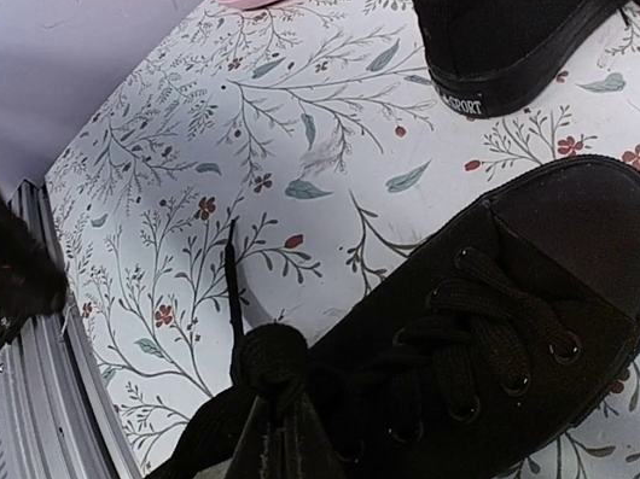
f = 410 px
### how far sideways is the shoe at (506, 13) from the tool tip
Use a full sentence.
The left-right offset of the shoe at (506, 13) with respect to the end effector is 0.106 m right.

### For the gripper to line up with the floral cloth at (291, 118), what vertical move in the end effector's frame is needed? Use a full sentence.
In the eye-in-hand camera, the up/down gap between the gripper's aim and the floral cloth is 0.018 m up.

### How much further along its pointing direction must the tool tip go to reach the level of the floral cloth? Use a full sentence.
Along the tool axis, the floral cloth sits beyond the tool tip by 0.212 m.

### Give me the side offset to the floral cloth, measured from the fingertips. Use a full sentence.
To be in line with the floral cloth, the fingertips should slide 0.009 m right.

